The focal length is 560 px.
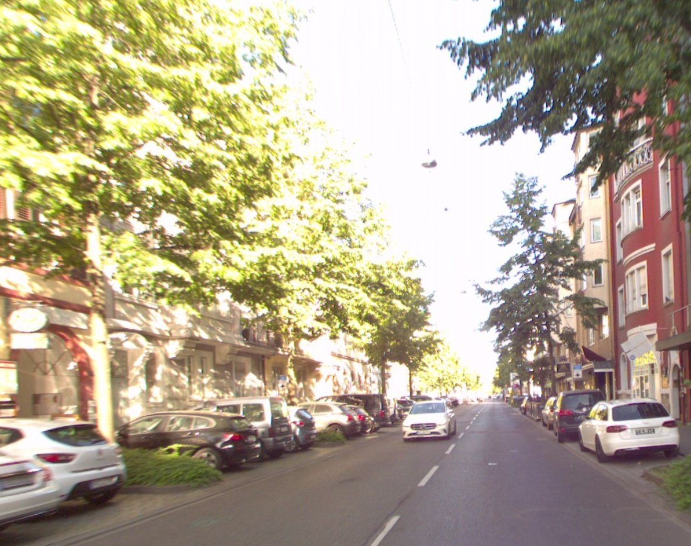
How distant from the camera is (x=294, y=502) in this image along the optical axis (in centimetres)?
901

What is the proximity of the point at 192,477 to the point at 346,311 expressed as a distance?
10636mm

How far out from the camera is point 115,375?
2197 cm

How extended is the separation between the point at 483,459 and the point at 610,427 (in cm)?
333

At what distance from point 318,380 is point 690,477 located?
3638cm

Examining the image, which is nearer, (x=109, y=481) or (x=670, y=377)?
(x=109, y=481)

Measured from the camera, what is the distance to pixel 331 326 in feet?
74.4

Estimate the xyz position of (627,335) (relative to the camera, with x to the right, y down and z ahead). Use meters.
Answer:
(13.62, 2.65, 25.13)

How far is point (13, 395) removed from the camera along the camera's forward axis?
16929 millimetres

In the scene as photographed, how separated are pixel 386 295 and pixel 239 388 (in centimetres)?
1316

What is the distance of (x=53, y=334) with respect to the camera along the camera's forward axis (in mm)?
18830

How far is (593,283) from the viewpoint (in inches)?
1281

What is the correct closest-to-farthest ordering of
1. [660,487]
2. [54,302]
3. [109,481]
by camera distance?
1. [660,487]
2. [109,481]
3. [54,302]

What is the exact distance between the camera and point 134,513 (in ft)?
30.1

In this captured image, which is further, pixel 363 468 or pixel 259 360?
pixel 259 360

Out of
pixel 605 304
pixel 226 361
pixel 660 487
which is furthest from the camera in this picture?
pixel 605 304

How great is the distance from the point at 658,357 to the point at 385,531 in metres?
19.4

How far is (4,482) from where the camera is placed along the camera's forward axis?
23.8 feet

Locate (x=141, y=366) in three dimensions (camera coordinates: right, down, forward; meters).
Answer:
(-6.90, 3.45, 22.20)

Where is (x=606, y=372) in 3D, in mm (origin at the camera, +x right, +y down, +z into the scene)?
(16190, 5731, 32279)

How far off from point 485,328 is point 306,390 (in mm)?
14378

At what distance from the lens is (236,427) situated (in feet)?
45.0

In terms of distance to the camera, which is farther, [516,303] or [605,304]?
[605,304]
